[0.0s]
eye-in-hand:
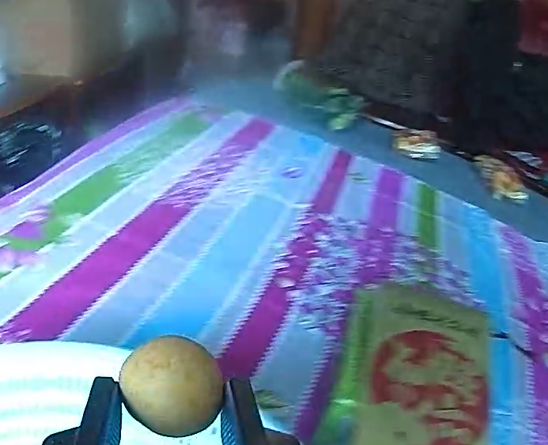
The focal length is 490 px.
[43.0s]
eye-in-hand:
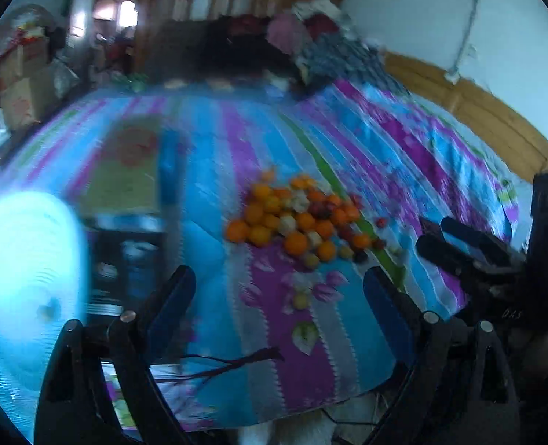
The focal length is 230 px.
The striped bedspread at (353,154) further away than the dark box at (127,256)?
Yes

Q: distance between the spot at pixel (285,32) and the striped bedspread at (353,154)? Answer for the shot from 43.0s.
roughly 45.9 in

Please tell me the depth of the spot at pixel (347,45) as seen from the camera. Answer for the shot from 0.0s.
About 75.0 in from the camera.

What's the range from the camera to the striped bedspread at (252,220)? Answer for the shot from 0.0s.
28.7 in, roughly.

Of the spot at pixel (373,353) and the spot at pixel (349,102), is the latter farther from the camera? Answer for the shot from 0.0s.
Yes

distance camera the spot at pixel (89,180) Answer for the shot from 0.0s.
Approximately 27.9 in.

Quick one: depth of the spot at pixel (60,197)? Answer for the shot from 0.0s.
25.5 in, roughly.

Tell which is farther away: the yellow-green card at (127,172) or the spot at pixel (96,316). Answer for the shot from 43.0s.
The yellow-green card at (127,172) is deeper.

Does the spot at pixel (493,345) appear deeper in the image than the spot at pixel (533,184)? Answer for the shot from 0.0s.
No

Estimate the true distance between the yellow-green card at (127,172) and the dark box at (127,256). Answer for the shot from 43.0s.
It comes to 5.6 in.

